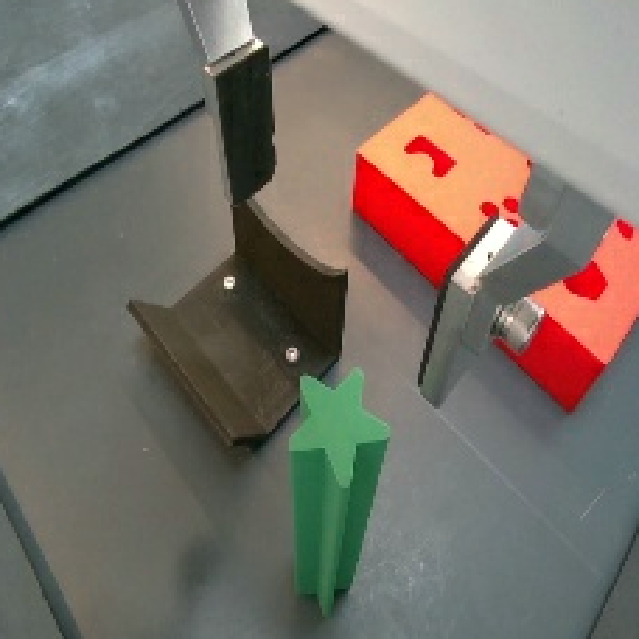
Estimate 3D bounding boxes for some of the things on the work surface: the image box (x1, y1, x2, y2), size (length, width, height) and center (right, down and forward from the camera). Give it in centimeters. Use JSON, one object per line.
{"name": "green star-shaped prism", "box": [289, 370, 390, 614], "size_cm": [3.3, 3.3, 15.1], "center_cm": [0.4, 7.7, 20.6]}
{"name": "black plastic bracket", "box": [129, 202, 348, 446], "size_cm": [11.8, 10.7, 5.9], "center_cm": [-6.1, 0.7, 32.1]}

